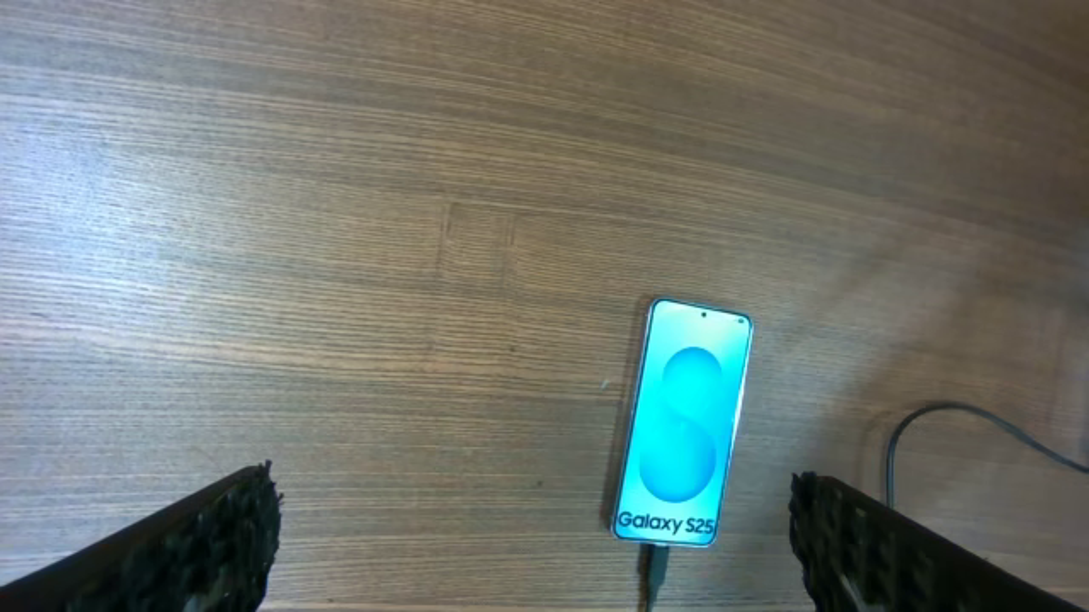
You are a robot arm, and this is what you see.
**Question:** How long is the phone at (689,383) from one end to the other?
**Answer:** 6 in.

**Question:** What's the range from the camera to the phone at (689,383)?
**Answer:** 13 in.

